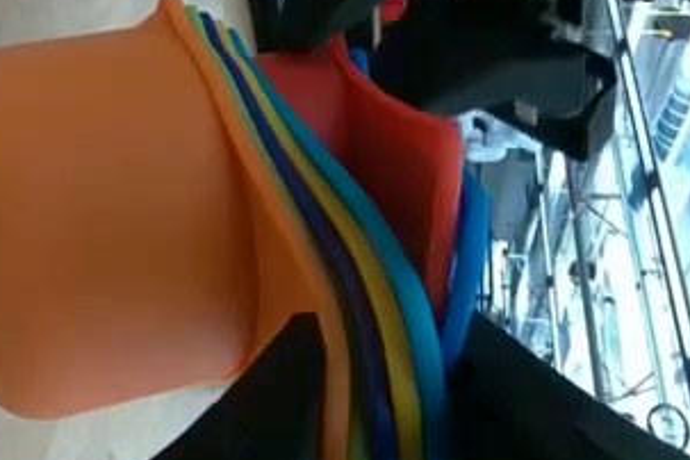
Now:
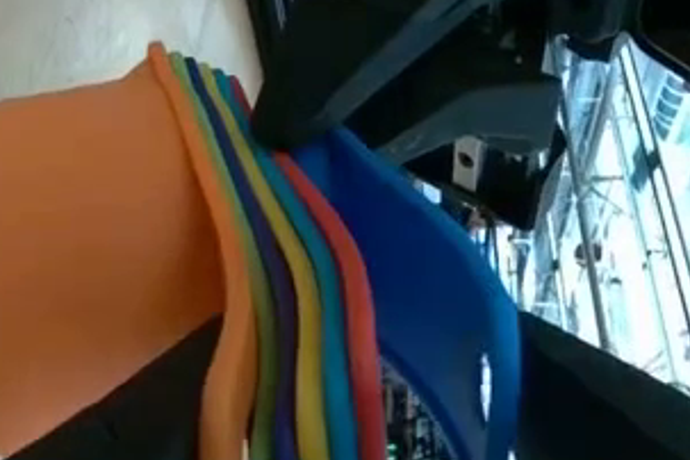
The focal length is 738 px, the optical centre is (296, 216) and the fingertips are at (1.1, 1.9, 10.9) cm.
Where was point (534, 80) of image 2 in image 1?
[564, 55]
